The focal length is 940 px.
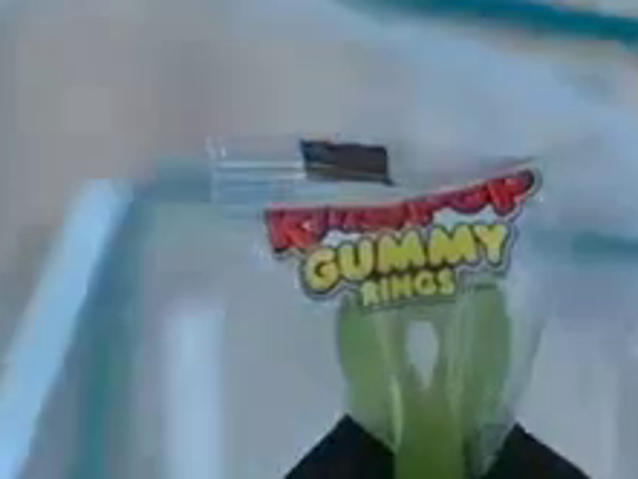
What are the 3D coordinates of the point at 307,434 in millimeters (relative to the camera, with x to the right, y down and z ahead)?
(-3, 54, 258)

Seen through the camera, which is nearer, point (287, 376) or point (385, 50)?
point (287, 376)

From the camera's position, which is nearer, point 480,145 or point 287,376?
point 287,376

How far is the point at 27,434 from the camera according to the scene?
239mm

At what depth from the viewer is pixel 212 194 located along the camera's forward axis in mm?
288

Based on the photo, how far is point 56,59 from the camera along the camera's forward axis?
0.301 metres

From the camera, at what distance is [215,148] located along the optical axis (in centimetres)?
29.8

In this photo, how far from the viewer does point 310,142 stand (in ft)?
1.010

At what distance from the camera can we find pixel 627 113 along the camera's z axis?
349mm

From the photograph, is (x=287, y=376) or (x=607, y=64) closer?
(x=287, y=376)

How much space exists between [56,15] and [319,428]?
160 mm

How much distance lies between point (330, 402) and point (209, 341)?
0.038 metres

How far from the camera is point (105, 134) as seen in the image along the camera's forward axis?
29.2 centimetres

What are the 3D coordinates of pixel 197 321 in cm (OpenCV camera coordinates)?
(-3.4, 2.3, 26.5)

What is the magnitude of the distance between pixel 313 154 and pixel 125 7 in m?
0.081

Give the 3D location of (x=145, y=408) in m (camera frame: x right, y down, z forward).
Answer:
(-0.046, 0.045, 0.251)

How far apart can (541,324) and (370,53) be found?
0.373 feet

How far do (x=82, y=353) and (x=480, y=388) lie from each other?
0.179 meters

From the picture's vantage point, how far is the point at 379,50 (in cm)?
33.7

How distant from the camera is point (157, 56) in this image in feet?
1.022

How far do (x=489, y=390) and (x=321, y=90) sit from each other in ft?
0.774
